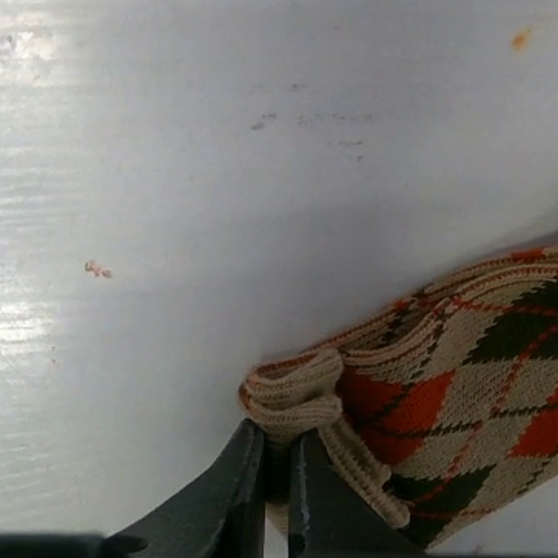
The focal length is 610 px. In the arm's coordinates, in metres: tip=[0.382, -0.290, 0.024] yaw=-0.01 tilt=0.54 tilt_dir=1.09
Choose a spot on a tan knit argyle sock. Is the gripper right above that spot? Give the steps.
Tan knit argyle sock: at (541, 358)
Where the gripper would land: (283, 434)
Offset right in the picture ≈ 0.072 m
Offset up in the picture ≈ 0.013 m
Picture right, in the arm's axes = (cos(yaw), sin(yaw)) = (cos(-0.01), sin(-0.01)) = (1.000, -0.010)
Picture up, in the arm's axes = (-sin(yaw), cos(yaw)) = (0.010, 1.000)
Move = offset right × picture right + offset up × picture up = 0.072 × (1.000, -0.010) + 0.013 × (0.010, 1.000) = (0.072, 0.012) m
Goal = tip + move = (0.382, -0.290) + (0.072, 0.012) = (0.454, -0.278) m
Distance to move = √(0.072² + 0.012²) = 0.073 m
Lined up (within 0.02 m)? 0.073 ≥ 0.02, so no
